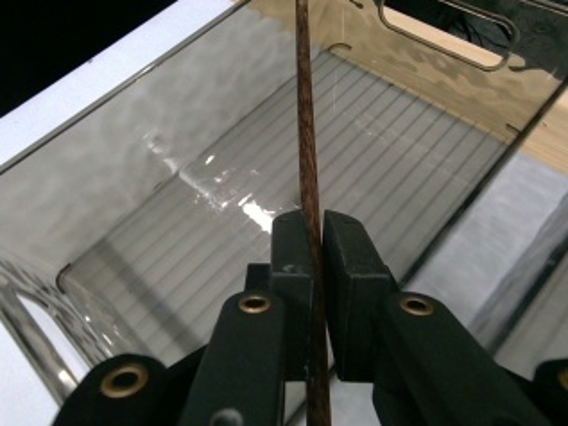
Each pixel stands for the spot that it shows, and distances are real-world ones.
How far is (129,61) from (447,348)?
0.32 metres

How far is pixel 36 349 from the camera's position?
0.12 m

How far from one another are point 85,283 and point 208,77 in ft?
0.44

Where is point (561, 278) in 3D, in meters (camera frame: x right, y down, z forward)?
(0.138, 0.032, 0.195)

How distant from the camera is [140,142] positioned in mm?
210

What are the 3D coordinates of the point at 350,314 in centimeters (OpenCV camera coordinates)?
(1.2, 1.9, 7.4)

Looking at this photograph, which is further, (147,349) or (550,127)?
(550,127)

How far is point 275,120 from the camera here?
25.8 centimetres

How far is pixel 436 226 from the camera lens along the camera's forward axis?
8.42 inches

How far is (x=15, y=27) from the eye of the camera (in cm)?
33.4

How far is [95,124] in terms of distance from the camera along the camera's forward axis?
7.17 inches

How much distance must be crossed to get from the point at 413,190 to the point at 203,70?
13.6 centimetres

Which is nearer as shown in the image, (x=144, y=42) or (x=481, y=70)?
(x=481, y=70)

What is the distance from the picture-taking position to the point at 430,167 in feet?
0.76

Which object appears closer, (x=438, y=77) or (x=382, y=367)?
(x=382, y=367)

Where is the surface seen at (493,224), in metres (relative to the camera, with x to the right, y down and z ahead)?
(0.113, 0.006, 0.213)

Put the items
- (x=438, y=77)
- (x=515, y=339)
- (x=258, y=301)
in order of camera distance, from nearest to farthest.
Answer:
(x=258, y=301) → (x=515, y=339) → (x=438, y=77)

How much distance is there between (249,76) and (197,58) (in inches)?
1.82

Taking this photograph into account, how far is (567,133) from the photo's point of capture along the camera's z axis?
0.767 feet

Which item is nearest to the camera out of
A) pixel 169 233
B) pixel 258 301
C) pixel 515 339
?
pixel 258 301

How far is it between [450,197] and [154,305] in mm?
173

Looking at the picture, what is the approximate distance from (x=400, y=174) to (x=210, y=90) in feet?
0.40

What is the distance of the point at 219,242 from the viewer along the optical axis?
0.22 metres
